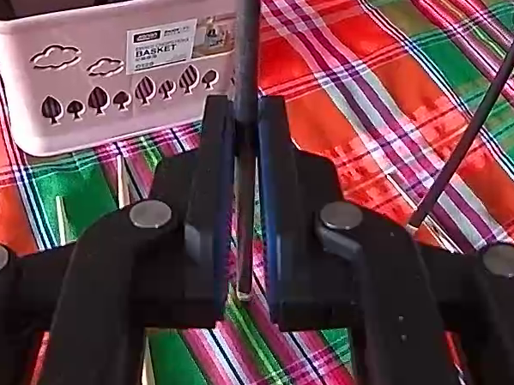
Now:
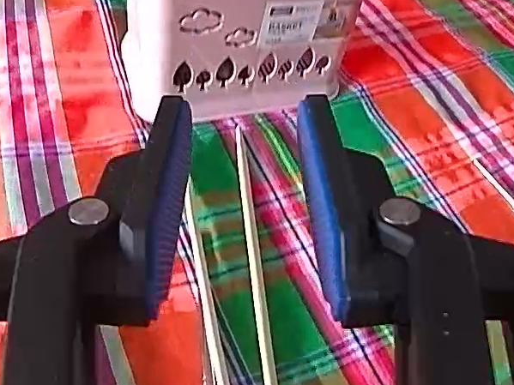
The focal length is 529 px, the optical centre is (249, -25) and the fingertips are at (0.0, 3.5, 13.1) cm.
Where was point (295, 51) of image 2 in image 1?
[173, 71]
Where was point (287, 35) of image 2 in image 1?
[159, 58]
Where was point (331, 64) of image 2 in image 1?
[221, 77]
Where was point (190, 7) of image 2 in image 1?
[40, 45]
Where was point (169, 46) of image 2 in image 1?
[27, 84]
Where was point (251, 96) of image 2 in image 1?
[133, 119]
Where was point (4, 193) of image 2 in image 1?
out of view
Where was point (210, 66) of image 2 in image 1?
[79, 96]
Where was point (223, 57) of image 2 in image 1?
[91, 87]
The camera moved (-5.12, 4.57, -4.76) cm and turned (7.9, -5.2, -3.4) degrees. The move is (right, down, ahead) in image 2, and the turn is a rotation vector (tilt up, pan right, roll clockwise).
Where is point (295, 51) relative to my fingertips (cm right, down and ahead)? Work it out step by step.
Match in image 1: (173, 71)
Lens distortion: small
With the camera's turn undone = (173, 71) rotated by (-7.9, 5.2, 3.4) degrees = (212, 144)
Shift in y = 144 − 51 = 93 px
Pixels from centre = 144 − (-25) = 169 px
Depth = (focal length × move down − pixels from centre × move ahead) / shift = (529 × 4.57 − 169 × (-4.76)) / 93 = (2417.53 − (-804.44)) / 93 = 3221.97 / 93 = 34.6 cm
Right of the camera = (x − centre x) × depth / focal length = (295 − 249) × 34.6 / 529 = 3.0 cm
Down from the camera = (y − centre y) × depth / focal length = (51 − (-25)) × 34.6 / 529 = 5.0 cm
From the fingertips = (right, down, depth) − fingertips = (3.0, 5.0, 34.6) − (0.0, 3.5, 13.1) = (3.0, 1.5, 21.5) cm
Would closing now pinch that exact spot? no
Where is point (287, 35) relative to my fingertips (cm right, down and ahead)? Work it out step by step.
Match in image 1: (159, 58)
Lens distortion: small
With the camera's turn undone = (159, 58) rotated by (-7.9, 5.2, 3.4) degrees = (199, 129)
Shift in y = 129 − 35 = 94 px
Pixels from centre = 129 − (-25) = 154 px
Depth = (focal length × move down − pixels from centre × move ahead) / shift = (529 × 4.57 − 154 × (-4.76)) / 94 = (2417.53 − (-733.04)) / 94 = 3150.57 / 94 = 33.5 cm
Right of the camera = (x − centre x) × depth / focal length = (287 − 249) × 33.5 / 529 = 2.4 cm
Down from the camera = (y − centre y) × depth / focal length = (35 − (-25)) × 33.5 / 529 = 3.8 cm
From the fingertips = (right, down, depth) − fingertips = (2.4, 3.8, 33.5) − (0.0, 3.5, 13.1) = (2.4, 0.3, 20.4) cm
Would closing now pinch that exact spot? no
